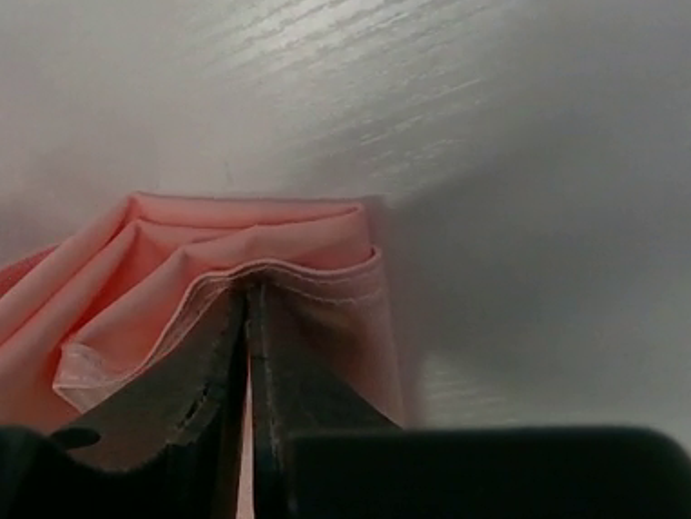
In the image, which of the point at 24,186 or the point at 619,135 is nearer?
the point at 619,135

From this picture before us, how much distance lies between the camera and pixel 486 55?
0.384ft

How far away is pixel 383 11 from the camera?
4.70 inches

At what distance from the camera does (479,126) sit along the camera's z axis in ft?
0.40

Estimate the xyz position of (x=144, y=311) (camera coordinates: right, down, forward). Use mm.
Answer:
(-45, 12, 157)

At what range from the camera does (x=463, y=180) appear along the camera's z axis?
128 mm

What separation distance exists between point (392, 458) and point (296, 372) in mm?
65

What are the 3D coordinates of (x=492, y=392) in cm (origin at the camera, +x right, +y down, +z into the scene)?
(2.8, 2.6, 14.5)

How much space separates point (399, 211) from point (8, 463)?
10.7cm

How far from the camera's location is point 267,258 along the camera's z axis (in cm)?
14.6

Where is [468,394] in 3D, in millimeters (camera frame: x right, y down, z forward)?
(24, 27, 147)

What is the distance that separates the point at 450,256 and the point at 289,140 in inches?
1.47

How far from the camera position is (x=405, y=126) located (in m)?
0.13

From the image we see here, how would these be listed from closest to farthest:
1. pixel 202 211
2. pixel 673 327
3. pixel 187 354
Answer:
1. pixel 187 354
2. pixel 673 327
3. pixel 202 211

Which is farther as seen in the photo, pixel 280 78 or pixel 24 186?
pixel 24 186

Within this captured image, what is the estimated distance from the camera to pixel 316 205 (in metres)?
0.14

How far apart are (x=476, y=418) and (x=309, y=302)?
0.04m

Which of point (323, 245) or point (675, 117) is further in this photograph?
point (323, 245)

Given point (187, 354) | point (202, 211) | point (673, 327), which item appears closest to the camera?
point (187, 354)

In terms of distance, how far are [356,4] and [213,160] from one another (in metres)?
0.04

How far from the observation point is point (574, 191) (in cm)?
12.2

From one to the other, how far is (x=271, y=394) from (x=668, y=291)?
2.82 inches

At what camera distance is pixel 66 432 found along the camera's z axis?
0.07 meters
